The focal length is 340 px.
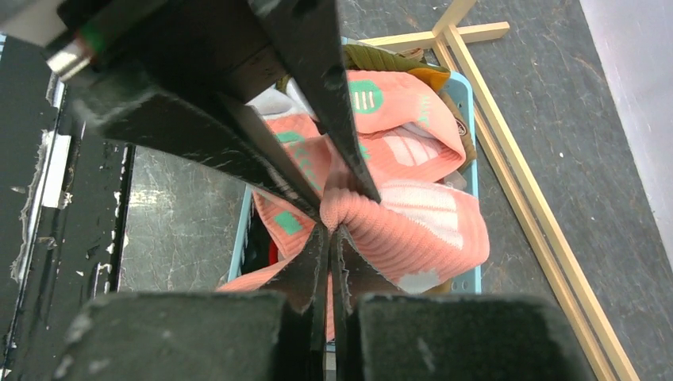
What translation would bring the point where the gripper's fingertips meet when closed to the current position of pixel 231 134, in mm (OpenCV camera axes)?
(-32, -35, -38)

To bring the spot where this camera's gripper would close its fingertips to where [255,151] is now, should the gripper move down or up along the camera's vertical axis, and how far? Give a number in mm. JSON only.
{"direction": "up", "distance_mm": 31}

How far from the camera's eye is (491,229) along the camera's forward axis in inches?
16.63

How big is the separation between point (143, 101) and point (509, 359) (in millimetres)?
89

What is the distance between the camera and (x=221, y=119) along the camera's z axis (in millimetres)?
106

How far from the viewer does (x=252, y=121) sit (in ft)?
0.46

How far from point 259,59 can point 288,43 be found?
0.03m

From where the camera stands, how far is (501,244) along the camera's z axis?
1.377 feet

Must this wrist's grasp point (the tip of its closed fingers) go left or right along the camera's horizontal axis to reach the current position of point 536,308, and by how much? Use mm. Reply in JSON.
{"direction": "right", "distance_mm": 21}

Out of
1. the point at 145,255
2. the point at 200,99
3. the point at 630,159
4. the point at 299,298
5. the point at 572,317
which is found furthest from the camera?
the point at 630,159

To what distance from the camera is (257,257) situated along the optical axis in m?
0.28

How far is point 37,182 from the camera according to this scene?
29.9 centimetres

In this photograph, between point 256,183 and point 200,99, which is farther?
point 256,183

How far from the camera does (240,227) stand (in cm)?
25.7

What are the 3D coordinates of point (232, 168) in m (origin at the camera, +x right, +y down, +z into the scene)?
(-0.037, -0.008, 0.125)

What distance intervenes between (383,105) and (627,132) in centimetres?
49.9

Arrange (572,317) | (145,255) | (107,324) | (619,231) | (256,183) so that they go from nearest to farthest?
(107,324) → (256,183) → (145,255) → (572,317) → (619,231)

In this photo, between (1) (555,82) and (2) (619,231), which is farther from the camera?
(1) (555,82)

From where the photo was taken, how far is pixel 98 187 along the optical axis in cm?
31.3

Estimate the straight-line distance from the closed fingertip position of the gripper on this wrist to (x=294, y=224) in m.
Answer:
0.12

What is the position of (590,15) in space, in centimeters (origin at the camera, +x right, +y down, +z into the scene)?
(47.4, -32.7, 63.1)

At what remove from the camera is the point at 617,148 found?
537mm

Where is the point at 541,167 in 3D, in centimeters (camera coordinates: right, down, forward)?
(29.1, -3.5, 47.9)

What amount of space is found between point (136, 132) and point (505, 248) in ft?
1.41

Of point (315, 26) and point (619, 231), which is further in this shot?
point (619, 231)

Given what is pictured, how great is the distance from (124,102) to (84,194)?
0.29 m

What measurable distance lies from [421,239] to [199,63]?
11.4cm
